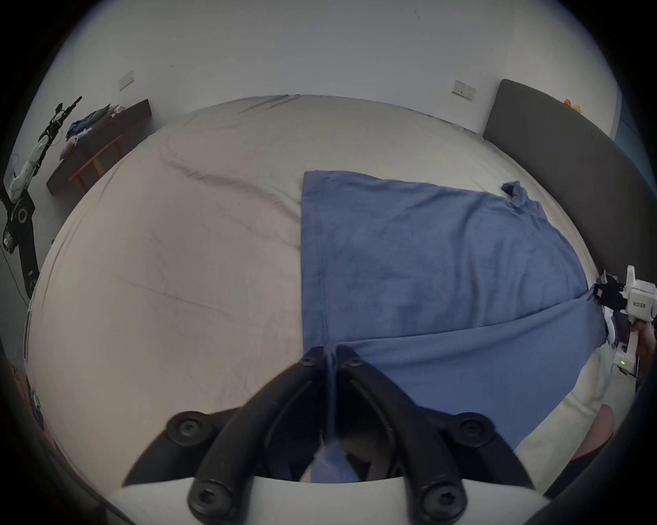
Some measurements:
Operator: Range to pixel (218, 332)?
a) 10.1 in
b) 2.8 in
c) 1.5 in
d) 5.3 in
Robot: d) 5.3 in
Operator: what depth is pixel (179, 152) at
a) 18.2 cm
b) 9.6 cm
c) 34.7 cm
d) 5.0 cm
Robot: c) 34.7 cm
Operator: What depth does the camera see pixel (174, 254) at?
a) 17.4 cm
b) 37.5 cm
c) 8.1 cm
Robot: a) 17.4 cm
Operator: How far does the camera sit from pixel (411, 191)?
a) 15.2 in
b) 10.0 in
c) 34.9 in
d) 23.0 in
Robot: b) 10.0 in
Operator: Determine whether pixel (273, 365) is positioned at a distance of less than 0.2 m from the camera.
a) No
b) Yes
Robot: b) Yes
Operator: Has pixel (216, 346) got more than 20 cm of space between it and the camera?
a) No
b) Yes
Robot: a) No
